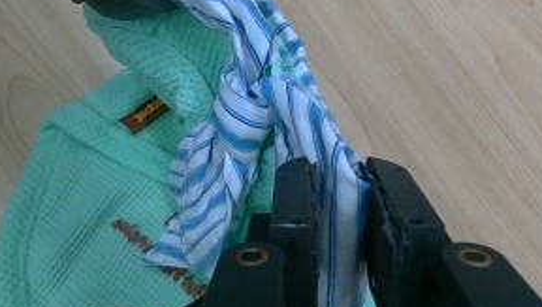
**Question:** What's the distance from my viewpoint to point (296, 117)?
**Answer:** 0.090m.

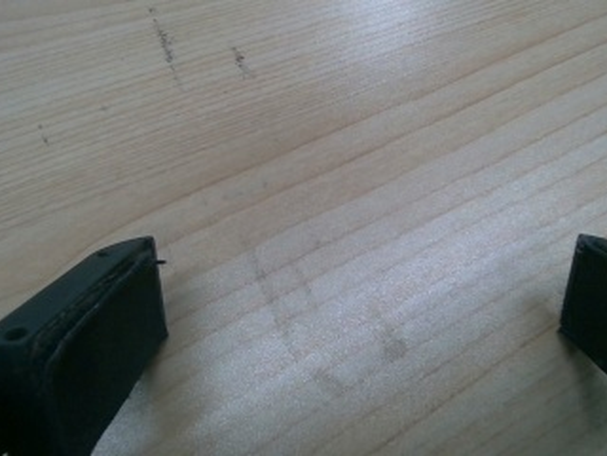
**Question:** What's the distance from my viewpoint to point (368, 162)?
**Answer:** 0.117m.

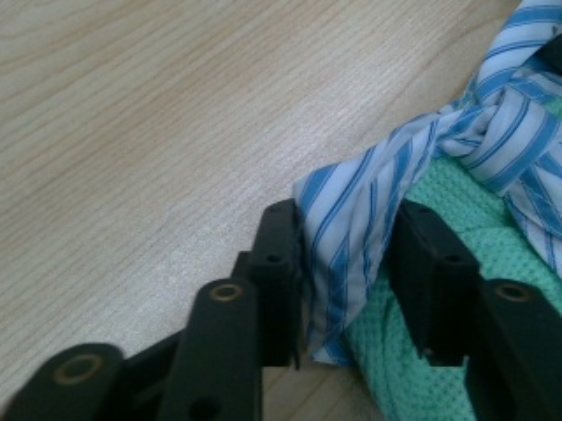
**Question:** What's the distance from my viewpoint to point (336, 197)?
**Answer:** 0.089m.

